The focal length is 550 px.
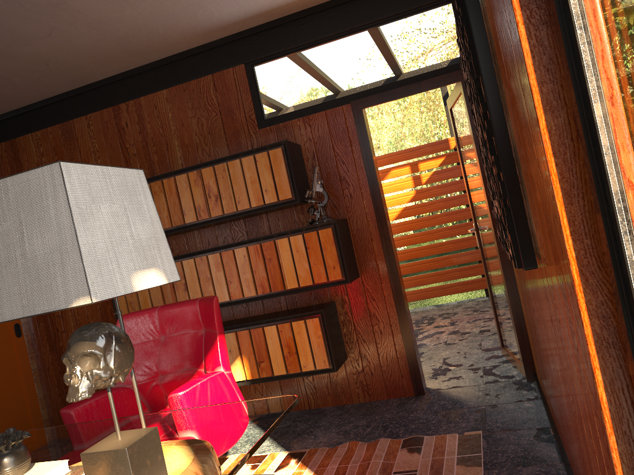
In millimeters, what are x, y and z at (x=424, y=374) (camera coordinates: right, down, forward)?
(770, 983, 3936)

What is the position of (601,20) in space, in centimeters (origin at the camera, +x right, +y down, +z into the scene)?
(41, -31, 78)

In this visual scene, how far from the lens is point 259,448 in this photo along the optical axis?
3178 millimetres

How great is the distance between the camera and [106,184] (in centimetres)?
114

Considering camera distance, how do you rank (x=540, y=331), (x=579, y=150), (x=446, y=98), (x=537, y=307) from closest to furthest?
(x=579, y=150) → (x=537, y=307) → (x=540, y=331) → (x=446, y=98)

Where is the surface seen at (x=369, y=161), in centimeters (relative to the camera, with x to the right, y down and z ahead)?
(34, -48, 349)

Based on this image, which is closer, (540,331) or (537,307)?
(537,307)

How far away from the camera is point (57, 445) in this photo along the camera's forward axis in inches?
71.7

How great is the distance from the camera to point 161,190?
356cm

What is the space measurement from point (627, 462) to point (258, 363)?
263 centimetres

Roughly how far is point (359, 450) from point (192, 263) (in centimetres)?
155

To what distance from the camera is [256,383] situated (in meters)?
3.48

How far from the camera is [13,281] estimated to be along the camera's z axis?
105 centimetres

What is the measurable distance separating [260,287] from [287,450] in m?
0.97

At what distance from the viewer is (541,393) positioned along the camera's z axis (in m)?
2.96

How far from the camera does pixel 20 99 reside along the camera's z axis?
4014 millimetres

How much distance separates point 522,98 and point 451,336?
13.2 ft

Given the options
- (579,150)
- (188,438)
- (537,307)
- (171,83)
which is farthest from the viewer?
(171,83)

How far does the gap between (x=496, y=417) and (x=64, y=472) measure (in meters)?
2.20

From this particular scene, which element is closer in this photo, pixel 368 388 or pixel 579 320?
pixel 579 320

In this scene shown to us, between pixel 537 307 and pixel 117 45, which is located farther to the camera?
pixel 117 45

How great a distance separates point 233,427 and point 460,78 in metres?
2.54

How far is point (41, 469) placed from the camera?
1370mm
